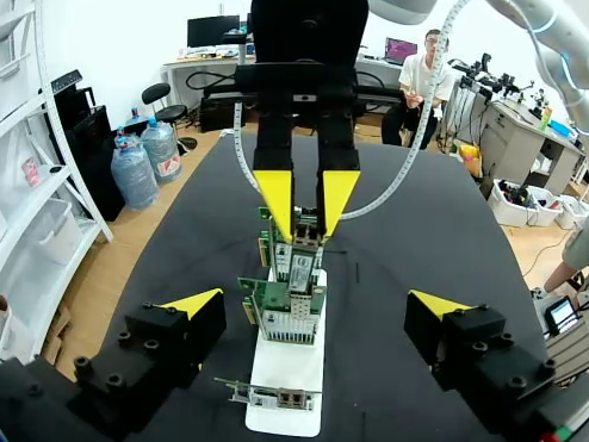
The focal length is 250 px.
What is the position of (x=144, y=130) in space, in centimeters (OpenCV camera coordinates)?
(-115.9, -65.9, 157.8)

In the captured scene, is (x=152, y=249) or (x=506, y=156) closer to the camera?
(x=152, y=249)

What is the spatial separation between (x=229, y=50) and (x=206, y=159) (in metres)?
2.23

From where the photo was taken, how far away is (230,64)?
2.54m

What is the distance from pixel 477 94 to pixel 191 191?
2331 millimetres

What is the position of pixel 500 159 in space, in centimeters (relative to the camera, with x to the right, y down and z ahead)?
(153.9, -44.0, 137.4)

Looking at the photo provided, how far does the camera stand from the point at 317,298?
7.25 inches

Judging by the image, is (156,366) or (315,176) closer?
(156,366)

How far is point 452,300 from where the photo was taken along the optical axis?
1.009ft

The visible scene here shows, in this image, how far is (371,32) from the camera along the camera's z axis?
2139 millimetres

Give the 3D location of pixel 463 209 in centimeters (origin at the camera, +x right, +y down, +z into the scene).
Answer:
(35.9, -2.0, 44.9)

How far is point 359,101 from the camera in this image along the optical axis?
163 mm

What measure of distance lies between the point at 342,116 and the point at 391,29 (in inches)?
116.92

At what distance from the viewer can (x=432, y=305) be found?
8.5 cm

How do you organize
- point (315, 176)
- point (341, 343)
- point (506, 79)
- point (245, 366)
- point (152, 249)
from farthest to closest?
point (506, 79)
point (315, 176)
point (152, 249)
point (341, 343)
point (245, 366)

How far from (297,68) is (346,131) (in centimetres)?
5.6

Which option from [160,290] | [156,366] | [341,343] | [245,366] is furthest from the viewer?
[160,290]

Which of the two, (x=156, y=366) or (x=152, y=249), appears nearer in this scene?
(x=156, y=366)

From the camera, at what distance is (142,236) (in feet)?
4.43

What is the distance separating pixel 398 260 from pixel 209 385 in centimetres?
32.3

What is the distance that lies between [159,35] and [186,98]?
954 mm

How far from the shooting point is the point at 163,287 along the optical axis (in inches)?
12.80

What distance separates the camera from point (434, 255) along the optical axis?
369 millimetres
